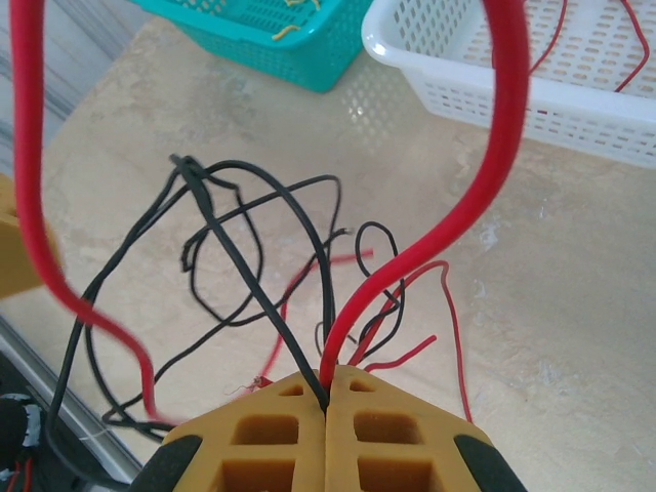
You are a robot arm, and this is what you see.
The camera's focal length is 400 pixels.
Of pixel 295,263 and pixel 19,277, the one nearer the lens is pixel 19,277.
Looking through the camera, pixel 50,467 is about 34.6 cm away.
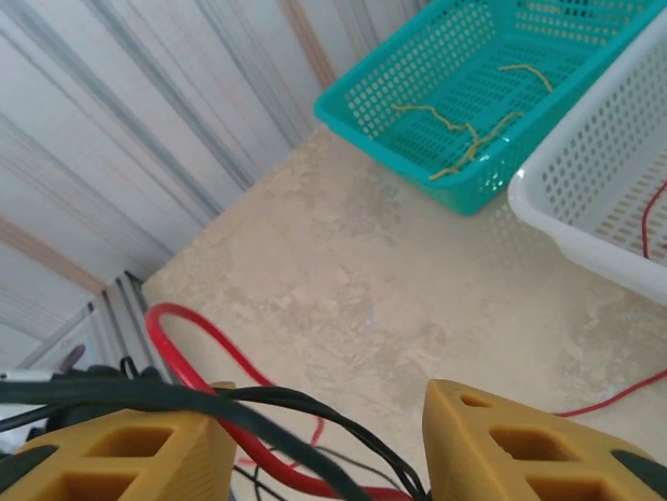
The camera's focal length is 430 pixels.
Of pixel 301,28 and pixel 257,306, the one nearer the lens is pixel 257,306.
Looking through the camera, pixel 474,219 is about 47.6 cm away.
